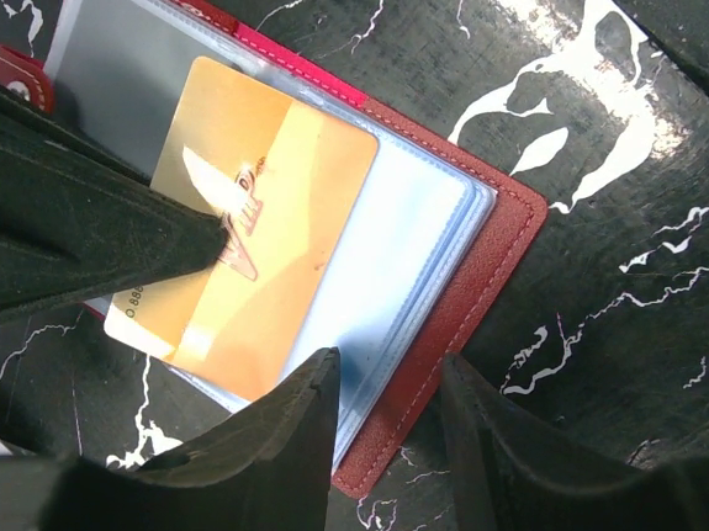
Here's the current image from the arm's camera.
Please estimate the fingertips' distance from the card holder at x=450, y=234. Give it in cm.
4.0 centimetres
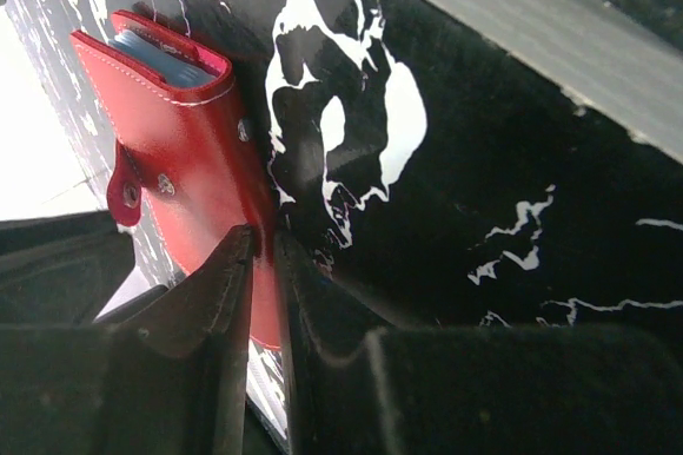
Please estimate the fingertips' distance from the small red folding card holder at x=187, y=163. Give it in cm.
3.1 centimetres
